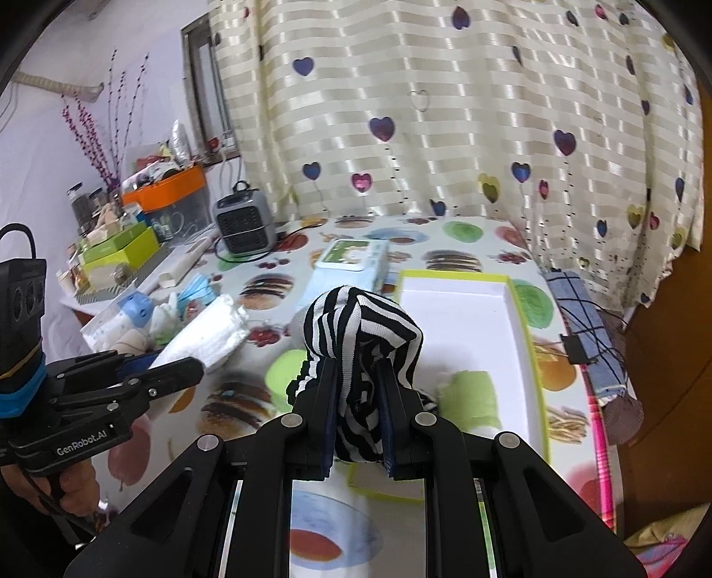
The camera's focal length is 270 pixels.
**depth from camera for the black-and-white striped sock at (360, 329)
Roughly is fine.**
11 centimeters.

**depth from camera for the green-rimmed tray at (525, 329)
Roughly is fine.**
25 centimeters.

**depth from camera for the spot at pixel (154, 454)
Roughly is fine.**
20 centimeters.

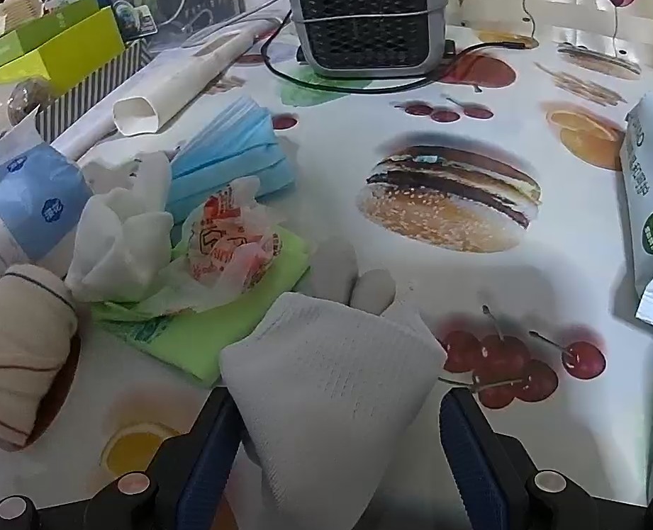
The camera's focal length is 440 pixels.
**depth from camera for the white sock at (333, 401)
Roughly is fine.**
11 centimeters.

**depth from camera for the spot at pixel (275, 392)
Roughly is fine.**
11 centimeters.

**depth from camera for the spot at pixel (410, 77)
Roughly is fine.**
33 centimeters.

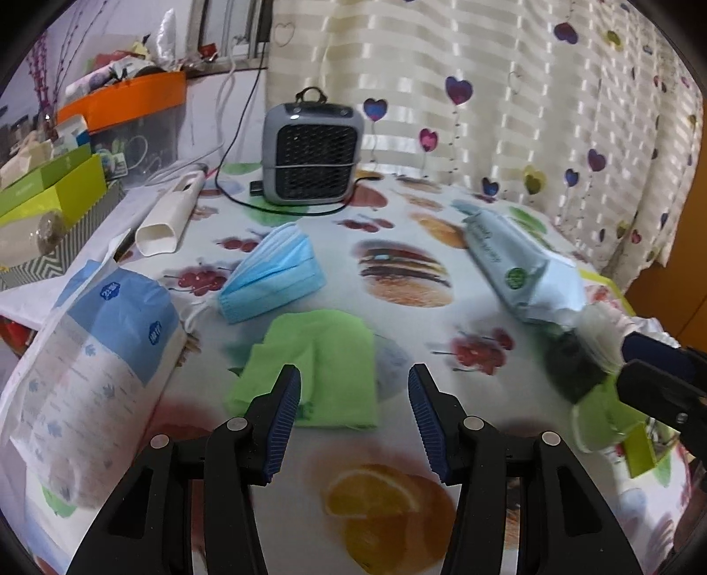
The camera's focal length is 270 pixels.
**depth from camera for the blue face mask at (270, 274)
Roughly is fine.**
19 centimeters.

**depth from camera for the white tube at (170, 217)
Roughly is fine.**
22 centimeters.

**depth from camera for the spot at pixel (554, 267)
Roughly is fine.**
20 centimeters.

